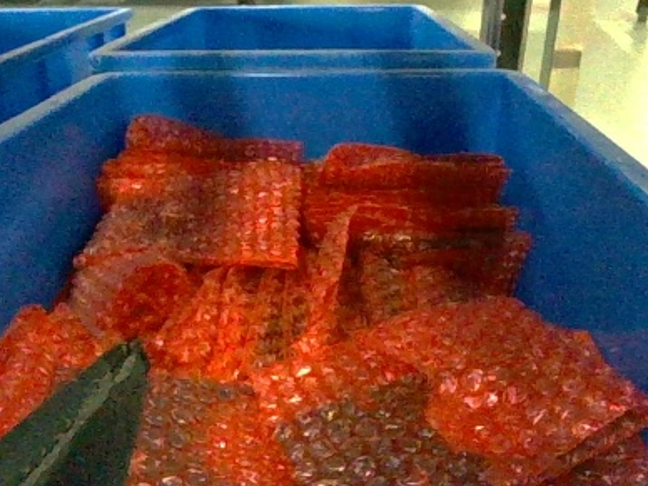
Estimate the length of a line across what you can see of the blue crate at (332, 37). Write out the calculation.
True size: about 34.8 cm
Edge pixels: (122, 39), (469, 36)
Apparent size = sqrt((469 - 122)^2 + (39 - 36)^2) = 347 px
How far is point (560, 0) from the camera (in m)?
0.804
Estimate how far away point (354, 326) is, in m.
0.371
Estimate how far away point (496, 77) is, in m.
0.546
